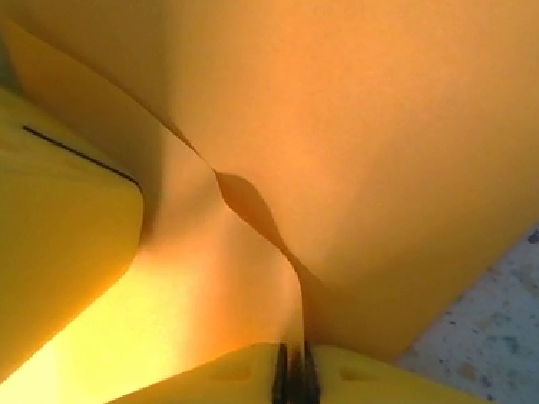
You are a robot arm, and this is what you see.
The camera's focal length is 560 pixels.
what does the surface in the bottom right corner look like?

pale with darker specks

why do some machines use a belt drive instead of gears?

Belts run quieter and can absorb some shock between the shafts.

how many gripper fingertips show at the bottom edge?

two

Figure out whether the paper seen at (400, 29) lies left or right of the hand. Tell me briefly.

Right!

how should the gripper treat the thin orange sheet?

pinch the edge gently, don't crease it

